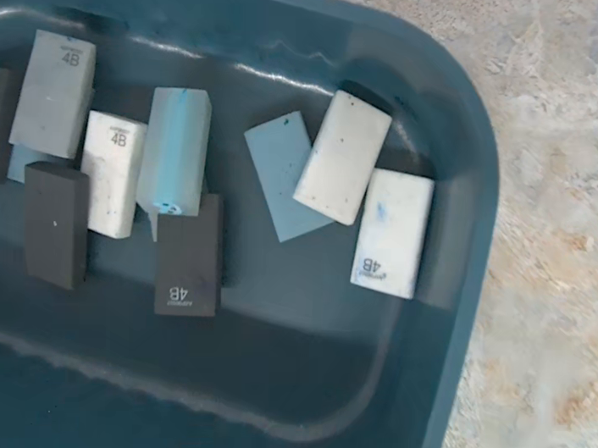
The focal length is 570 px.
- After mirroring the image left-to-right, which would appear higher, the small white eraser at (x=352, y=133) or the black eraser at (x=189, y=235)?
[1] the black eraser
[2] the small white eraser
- 2
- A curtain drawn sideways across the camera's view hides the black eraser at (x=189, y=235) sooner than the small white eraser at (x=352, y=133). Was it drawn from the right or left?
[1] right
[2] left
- 2
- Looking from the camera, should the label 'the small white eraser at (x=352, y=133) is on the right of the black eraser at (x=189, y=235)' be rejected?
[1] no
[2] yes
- 1
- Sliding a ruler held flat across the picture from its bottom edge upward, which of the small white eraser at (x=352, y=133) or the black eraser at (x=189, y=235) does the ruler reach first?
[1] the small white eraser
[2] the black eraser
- 2
